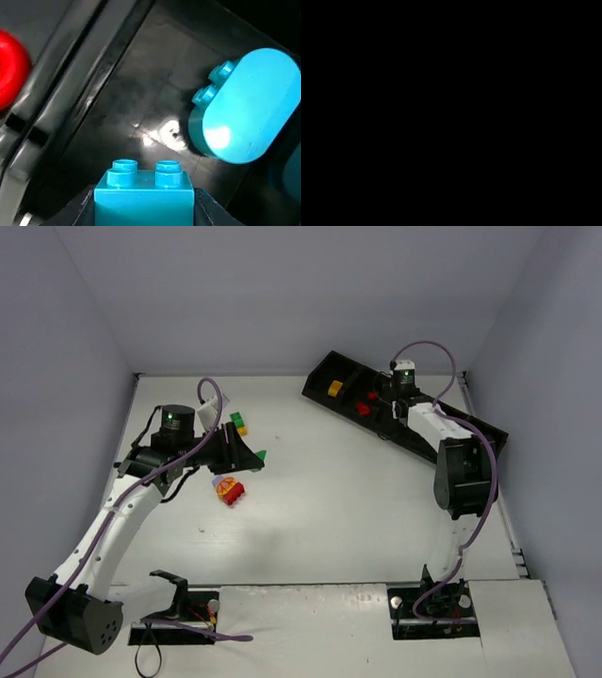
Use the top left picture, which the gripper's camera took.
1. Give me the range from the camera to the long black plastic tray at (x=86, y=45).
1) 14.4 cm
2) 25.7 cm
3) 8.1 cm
1)
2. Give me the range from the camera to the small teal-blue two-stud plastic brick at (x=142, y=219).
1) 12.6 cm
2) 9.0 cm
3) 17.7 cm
1)
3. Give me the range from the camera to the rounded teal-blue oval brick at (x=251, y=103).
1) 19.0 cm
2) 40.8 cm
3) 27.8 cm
1)
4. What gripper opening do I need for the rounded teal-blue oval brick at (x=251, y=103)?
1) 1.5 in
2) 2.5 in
2)
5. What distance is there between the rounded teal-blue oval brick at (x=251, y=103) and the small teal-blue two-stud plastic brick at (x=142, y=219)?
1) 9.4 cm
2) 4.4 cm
1)
